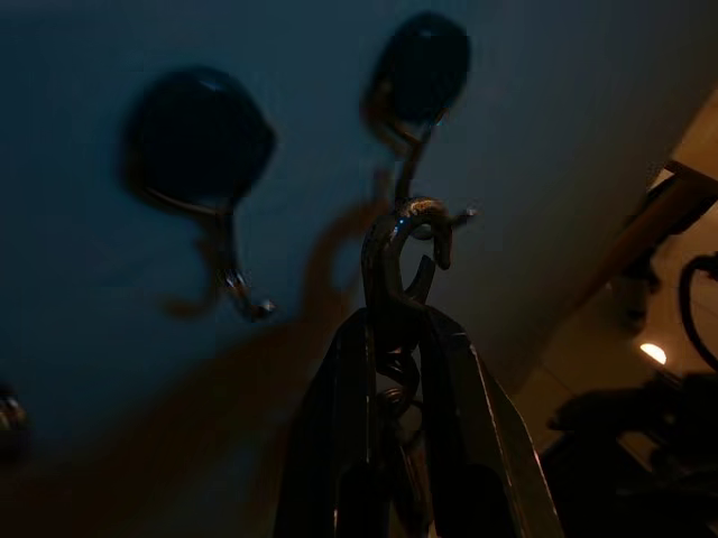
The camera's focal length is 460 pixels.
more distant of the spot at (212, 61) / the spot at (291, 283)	spot at (291, 283)
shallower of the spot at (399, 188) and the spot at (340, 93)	spot at (340, 93)
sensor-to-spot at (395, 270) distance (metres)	0.099
